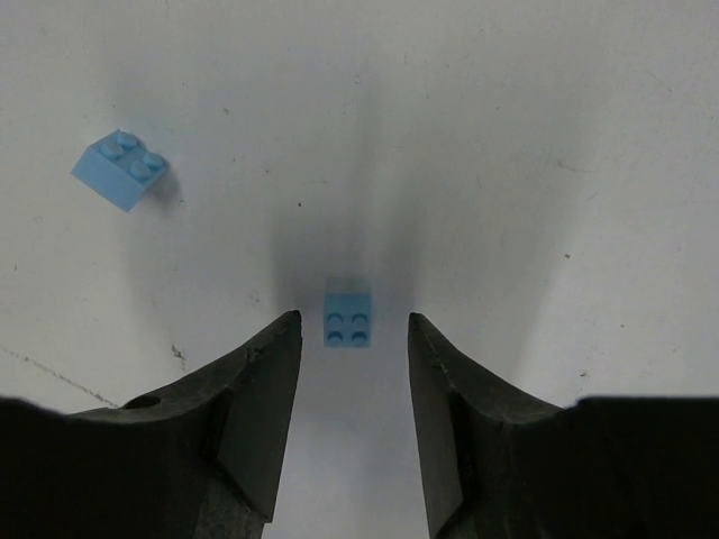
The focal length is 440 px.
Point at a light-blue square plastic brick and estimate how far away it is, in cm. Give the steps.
Location: (347, 319)
Endpoints: (348, 292), (348, 347)
Size in pixels = 347 - 292 = 55 px
Actual size ≈ 1.9 cm
Depth = focal length × actual size / size in pixels = 440 × 1.9 / 55 = 15.2 cm
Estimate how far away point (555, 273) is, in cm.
14.7
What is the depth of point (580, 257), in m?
0.144
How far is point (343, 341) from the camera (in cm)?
15.0
